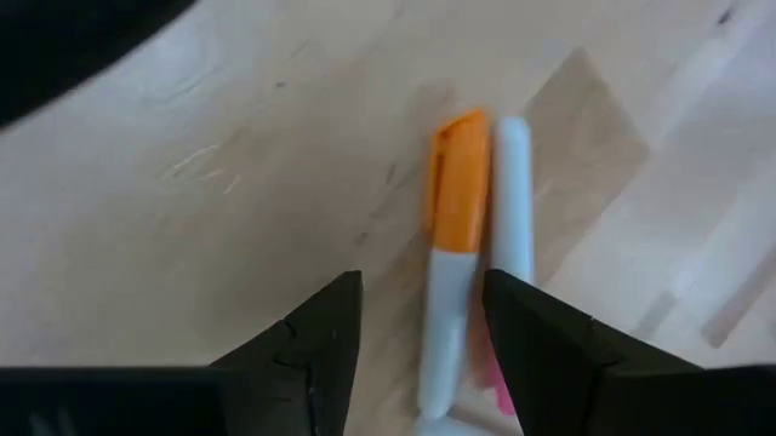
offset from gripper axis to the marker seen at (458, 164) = Right 0.01 m / up 0.03 m.
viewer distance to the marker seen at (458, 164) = 0.10 m.
